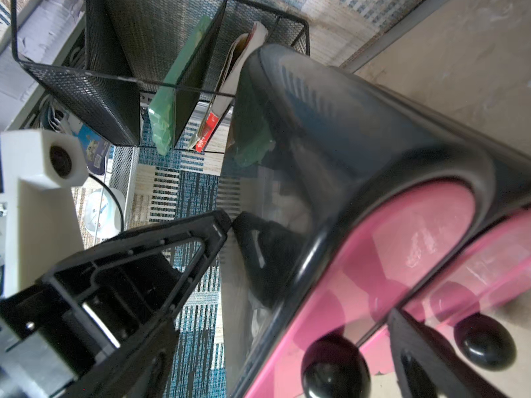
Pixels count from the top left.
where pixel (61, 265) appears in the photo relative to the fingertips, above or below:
above
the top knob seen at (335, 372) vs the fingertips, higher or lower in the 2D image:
lower
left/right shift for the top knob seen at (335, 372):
2 centimeters right
